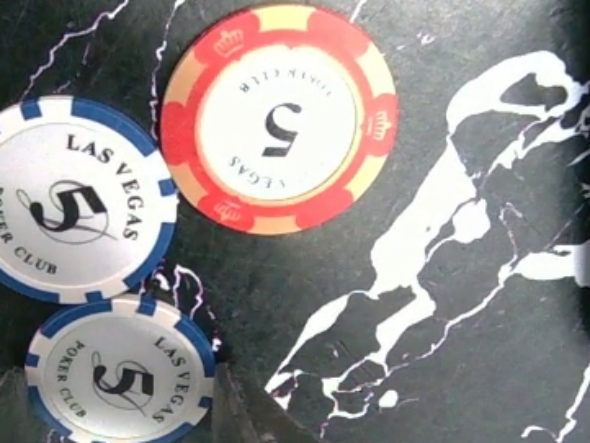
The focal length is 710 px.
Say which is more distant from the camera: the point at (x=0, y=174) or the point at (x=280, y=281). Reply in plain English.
the point at (x=280, y=281)
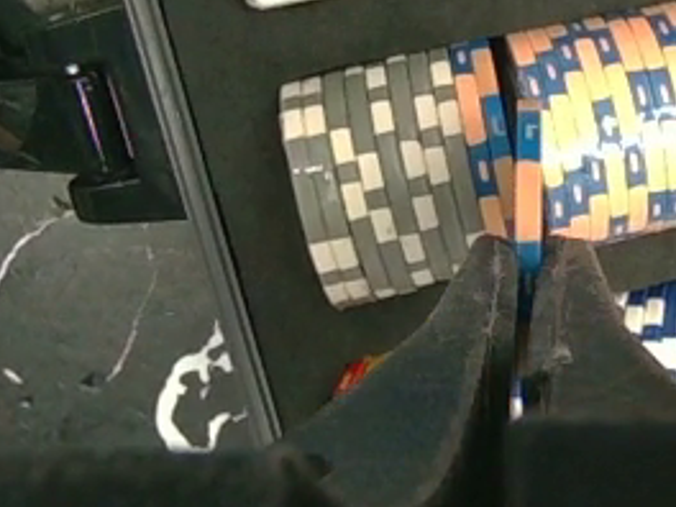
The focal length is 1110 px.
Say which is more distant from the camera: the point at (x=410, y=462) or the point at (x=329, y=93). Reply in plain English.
the point at (x=329, y=93)
